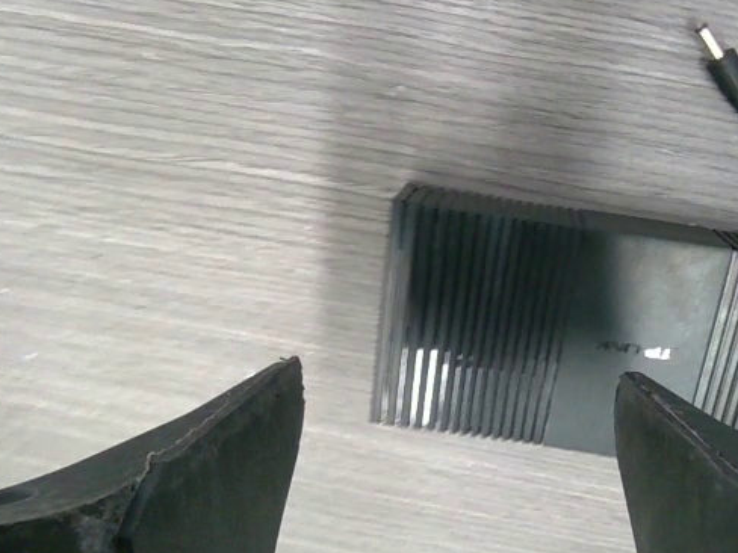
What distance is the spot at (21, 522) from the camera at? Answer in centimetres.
6.4 cm
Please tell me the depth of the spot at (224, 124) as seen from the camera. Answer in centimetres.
20.4 cm
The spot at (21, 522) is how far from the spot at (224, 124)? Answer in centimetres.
15.6 cm
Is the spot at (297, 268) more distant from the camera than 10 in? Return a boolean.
False
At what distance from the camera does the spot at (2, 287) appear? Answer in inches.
9.3 in
